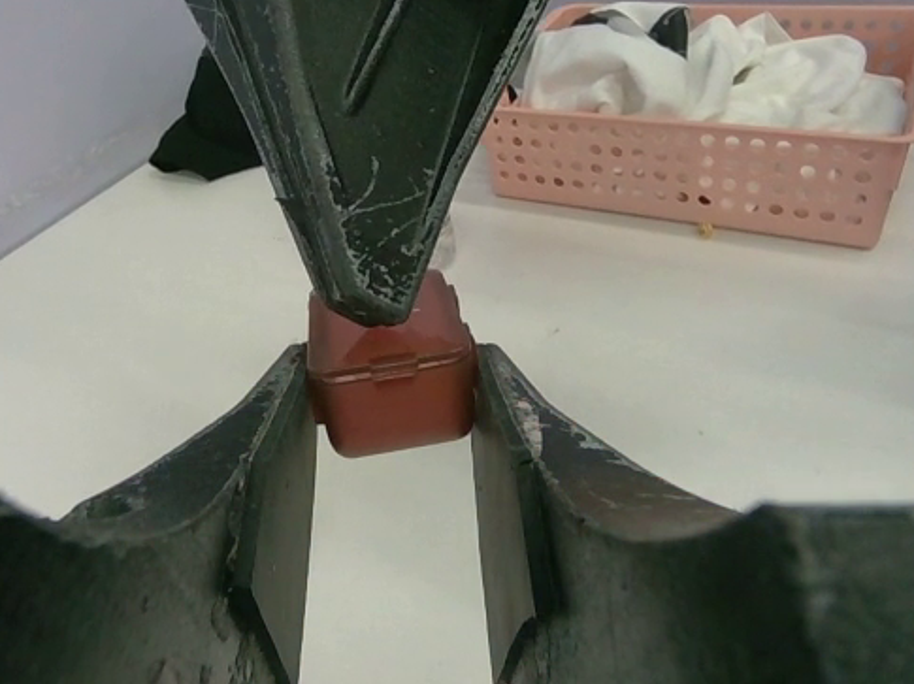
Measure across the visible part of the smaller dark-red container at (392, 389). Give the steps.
Real span ≈ 2.7 cm
Opposite edges: (311, 381), (474, 350)
Span in the image = √((474 − 311)² + (381 − 350)²) = 166 px
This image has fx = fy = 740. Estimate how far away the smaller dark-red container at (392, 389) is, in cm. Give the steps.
Depth = focal length × real span ÷ span in the image = 740 × 2.7 ÷ 166 = 12.0 cm
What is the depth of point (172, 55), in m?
0.82
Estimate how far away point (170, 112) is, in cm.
83.4
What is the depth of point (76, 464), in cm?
43.3
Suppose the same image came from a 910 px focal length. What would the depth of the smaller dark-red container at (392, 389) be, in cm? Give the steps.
Depth = focal length × real span ÷ span in the image = 910 × 2.7 ÷ 166 = 14.8 cm
